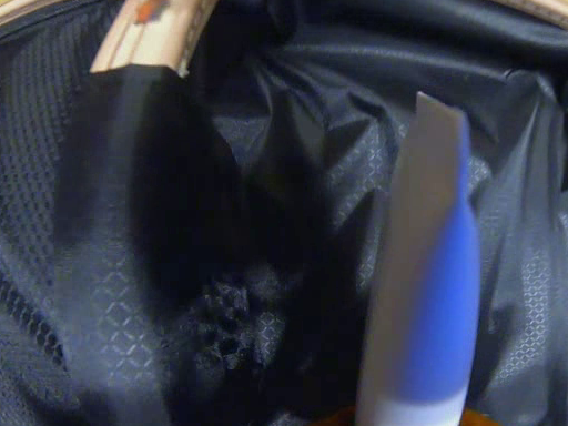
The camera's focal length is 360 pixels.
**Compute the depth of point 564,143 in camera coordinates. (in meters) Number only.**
0.151

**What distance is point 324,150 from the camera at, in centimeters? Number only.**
13.9

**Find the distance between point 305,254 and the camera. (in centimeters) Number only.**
13.5

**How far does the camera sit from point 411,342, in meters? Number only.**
0.071

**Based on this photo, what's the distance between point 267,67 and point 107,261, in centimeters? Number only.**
11.7

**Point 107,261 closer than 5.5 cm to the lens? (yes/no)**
no

